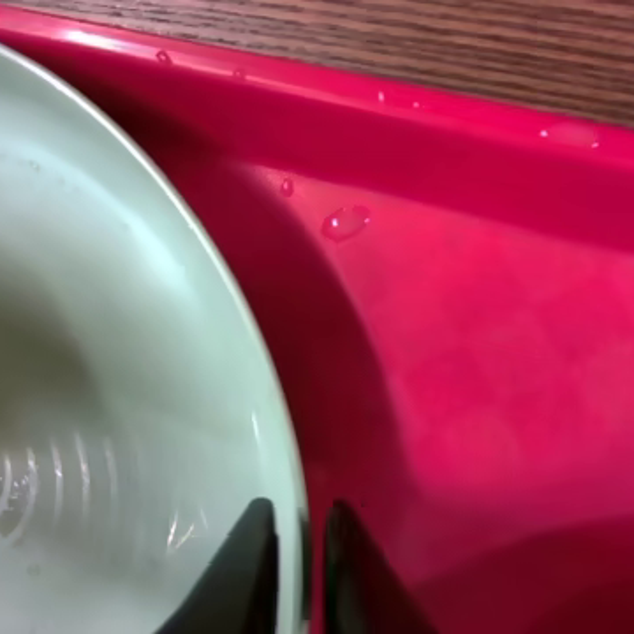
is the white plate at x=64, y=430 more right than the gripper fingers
no

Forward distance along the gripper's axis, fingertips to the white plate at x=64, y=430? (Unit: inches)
0.9 inches

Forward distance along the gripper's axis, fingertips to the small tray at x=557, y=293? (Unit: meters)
0.017 meters

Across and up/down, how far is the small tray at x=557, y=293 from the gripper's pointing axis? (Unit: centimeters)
4.3 centimeters to the right, 3.5 centimeters up

